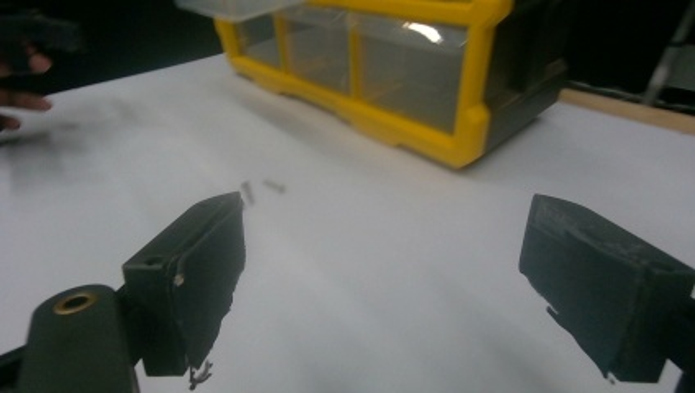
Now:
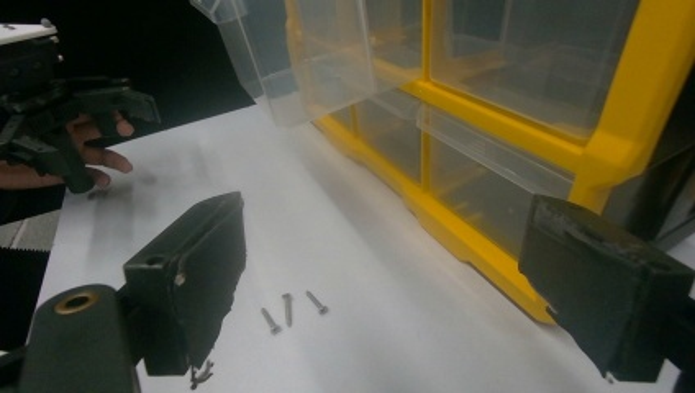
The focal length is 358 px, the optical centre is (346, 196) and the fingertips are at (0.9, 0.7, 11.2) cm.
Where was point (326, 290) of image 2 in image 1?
[281, 178]
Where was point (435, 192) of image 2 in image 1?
[365, 99]
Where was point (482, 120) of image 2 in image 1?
[400, 8]
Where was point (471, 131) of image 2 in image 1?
[393, 21]
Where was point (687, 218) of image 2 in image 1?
[542, 86]
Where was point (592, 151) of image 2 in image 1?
[476, 1]
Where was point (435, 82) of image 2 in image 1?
out of view
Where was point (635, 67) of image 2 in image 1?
out of view
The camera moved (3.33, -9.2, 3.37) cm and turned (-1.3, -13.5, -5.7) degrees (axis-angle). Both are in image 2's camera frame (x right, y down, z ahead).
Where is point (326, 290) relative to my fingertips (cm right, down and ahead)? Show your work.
Same point in image 1: (281, 178)
Lens distortion: small
Without the rotation = (281, 178) rotated by (1.3, 13.5, 5.7) degrees = (368, 168)
Shift in y = 168 - 290 = -122 px
Pixels from centre = 168 - 196 = -28 px
Depth = (focal length * move down - pixels from centre * move ahead) / shift = (358 * (-9.2) - (-28) * 3.37) / (-122) = (-3293.6 - (-94.36)) / (-122) = -3199.24 / (-122) = 26.2 cm
Right of the camera = (x - centre x) * depth / focal length = (326 - 346) * 26.2 / 358 = -1.5 cm
Down from the camera = (y - centre y) * depth / focal length = (290 - 196) * 26.2 / 358 = 6.9 cm
Offset = (right, down, depth) - fingertips = (-1.5, 6.9, 26.2) - (0.9, 0.7, 11.2) = (-2.4, 6.2, 15.0) cm
Between the fingers? no
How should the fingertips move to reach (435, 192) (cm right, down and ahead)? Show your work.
Same point in image 1: (365, 99)
Lens distortion: small
Without the rotation = (365, 99) rotated by (1.3, 13.5, 5.7) degrees = (463, 92)
Shift in y = 92 - 192 = -100 px
Pixels from centre = 92 - 196 = -104 px
Depth = (focal length * move down - pixels from centre * move ahead) / shift = (358 * (-9.2) - (-104) * 3.37) / (-100) = (-3293.6 - (-350.48)) / (-100) = -2943.12 / (-100) = 29.4 cm
Right of the camera = (x - centre x) * depth / focal length = (435 - 346) * 29.4 / 358 = 7.3 cm
Down from the camera = (y - centre y) * depth / focal length = (192 - 196) * 29.4 / 358 = -0.3 cm
Offset = (right, down, depth) - fingertips = (7.3, -0.3, 29.4) - (0.9, 0.7, 11.2) = (6.4, -1.0, 18.2) cm
Between the fingers? no
